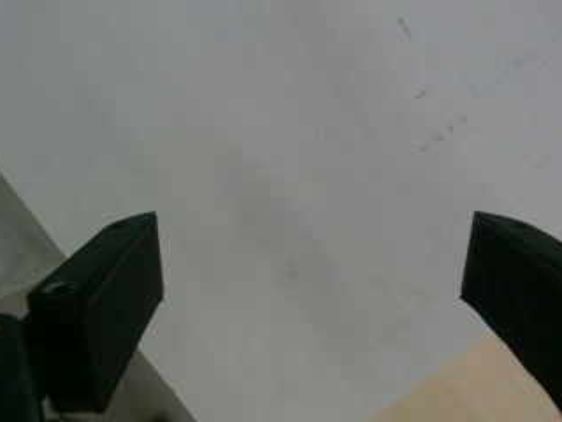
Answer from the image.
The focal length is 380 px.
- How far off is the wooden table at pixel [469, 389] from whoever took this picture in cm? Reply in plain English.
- The wooden table at pixel [469, 389] appears at a camera distance of 24.2 centimeters.
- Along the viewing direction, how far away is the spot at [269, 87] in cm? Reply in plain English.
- The camera is separated from the spot at [269, 87] by 21.9 centimeters.
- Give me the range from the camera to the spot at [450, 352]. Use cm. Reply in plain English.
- The scene depth at the spot at [450, 352] is 23.6 centimeters.
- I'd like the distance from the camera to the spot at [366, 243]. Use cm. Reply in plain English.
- The distance between the camera and the spot at [366, 243] comes out to 22.8 centimeters.
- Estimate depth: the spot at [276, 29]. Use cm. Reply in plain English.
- In camera coordinates, the spot at [276, 29] has a depth of 21.8 centimeters.
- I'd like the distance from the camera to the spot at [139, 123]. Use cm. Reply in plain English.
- From the viewpoint of this photo, the spot at [139, 123] is 21.6 centimeters away.
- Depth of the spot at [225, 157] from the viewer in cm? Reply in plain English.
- Looking through the camera, the spot at [225, 157] is about 22.0 centimeters away.
